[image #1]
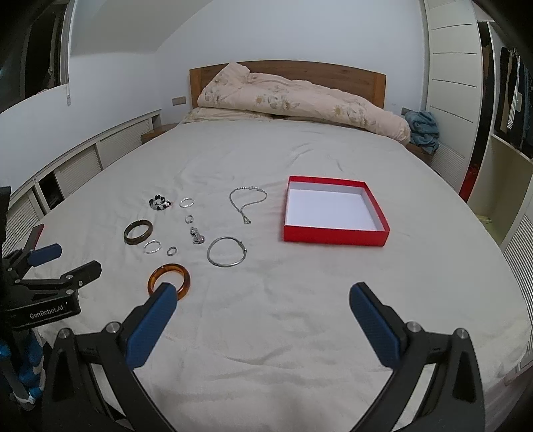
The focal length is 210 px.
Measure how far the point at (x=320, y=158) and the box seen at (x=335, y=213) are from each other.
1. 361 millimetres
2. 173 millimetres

1.

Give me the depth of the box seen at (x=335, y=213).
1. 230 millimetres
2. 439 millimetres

2.

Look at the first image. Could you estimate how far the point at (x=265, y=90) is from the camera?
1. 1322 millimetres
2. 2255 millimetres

1.

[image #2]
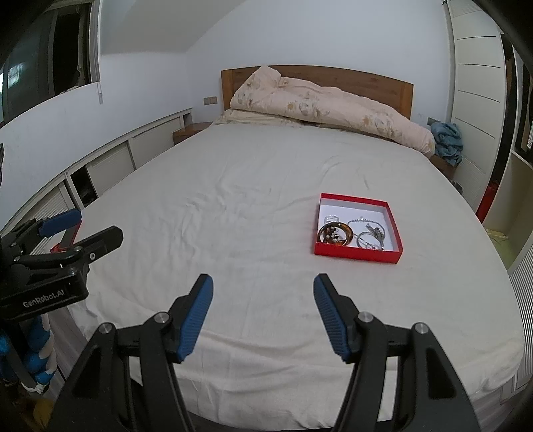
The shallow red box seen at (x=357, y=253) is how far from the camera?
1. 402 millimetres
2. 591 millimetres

1.

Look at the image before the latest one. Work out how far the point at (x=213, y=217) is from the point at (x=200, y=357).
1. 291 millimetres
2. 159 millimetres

1.

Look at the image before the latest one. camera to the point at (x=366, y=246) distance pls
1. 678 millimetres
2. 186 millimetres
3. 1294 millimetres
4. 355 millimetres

4.

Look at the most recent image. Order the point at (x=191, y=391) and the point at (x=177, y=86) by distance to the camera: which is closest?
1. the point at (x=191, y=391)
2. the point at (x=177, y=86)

1.

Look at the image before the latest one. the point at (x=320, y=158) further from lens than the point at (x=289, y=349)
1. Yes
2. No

1.

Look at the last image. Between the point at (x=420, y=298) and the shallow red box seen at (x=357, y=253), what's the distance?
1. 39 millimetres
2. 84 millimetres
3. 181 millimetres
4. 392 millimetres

3.

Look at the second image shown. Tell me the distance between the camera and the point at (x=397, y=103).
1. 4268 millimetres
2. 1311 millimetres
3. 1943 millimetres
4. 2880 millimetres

2.

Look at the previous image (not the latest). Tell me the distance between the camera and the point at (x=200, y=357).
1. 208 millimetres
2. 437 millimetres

1.

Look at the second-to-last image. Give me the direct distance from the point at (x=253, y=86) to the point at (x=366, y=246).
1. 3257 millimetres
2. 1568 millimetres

2.

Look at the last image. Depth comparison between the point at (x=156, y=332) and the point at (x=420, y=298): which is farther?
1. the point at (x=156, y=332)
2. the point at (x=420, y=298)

2.

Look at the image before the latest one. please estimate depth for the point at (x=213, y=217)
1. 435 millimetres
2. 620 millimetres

1.

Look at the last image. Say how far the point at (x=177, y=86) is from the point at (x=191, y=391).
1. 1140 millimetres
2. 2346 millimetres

2.

